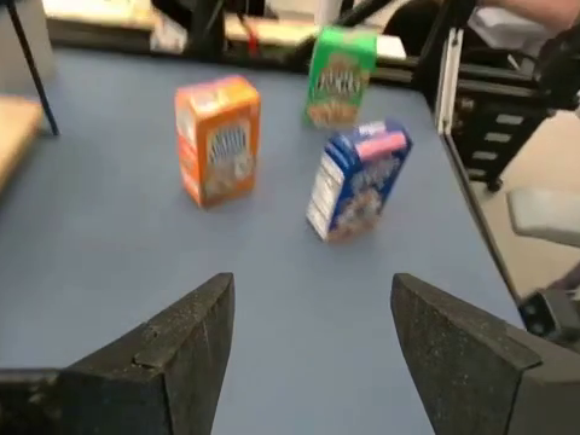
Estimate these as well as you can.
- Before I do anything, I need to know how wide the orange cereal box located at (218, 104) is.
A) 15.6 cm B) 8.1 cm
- B
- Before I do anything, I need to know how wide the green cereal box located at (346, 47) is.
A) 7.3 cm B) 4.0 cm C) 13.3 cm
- A
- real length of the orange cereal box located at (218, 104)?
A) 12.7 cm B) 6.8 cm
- A
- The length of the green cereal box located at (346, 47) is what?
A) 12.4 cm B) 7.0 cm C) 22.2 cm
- A
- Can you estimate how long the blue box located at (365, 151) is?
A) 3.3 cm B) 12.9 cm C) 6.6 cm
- B
